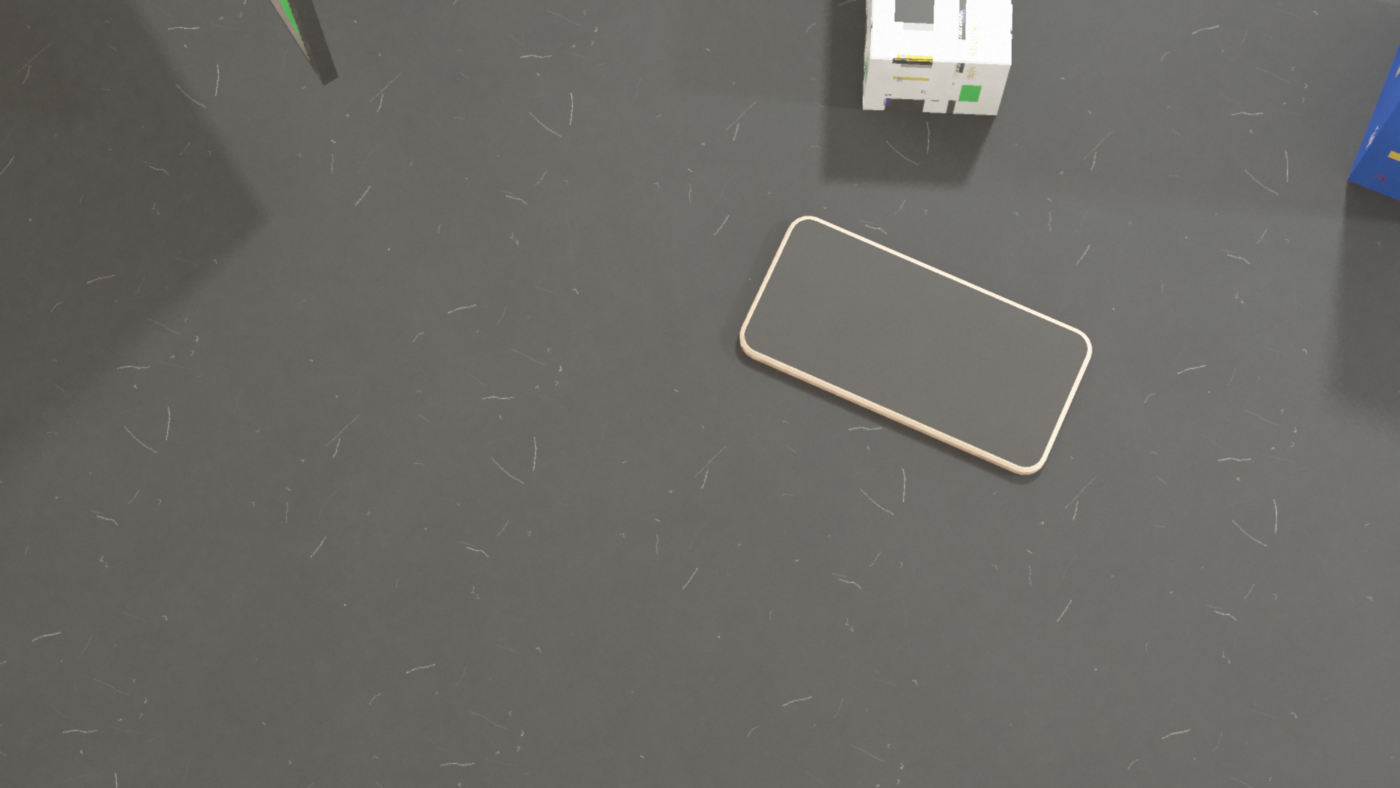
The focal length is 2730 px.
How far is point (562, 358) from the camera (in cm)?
132.8
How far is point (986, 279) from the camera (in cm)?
133.8
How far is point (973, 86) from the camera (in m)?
1.32
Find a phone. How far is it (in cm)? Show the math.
Pixel: (916, 345)
Edge pixels: (765, 279), (1066, 410)
Size in the image = √((1066 - 765)² + (410 - 279)²) = 328 px
Actual size ≈ 15.9 cm
Distance = focal length × actual size / size in the image = 2730 × 15.9 / 328 = 132.3 cm
